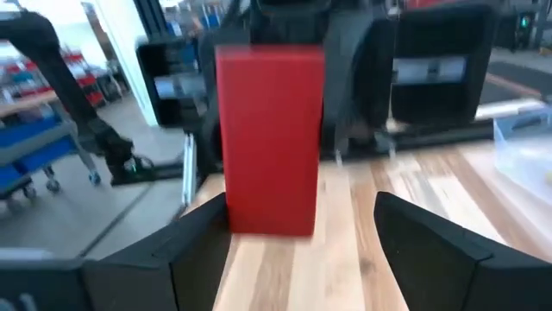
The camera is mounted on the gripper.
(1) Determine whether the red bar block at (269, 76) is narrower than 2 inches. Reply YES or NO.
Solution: YES
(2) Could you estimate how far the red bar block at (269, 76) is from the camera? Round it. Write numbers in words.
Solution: three inches
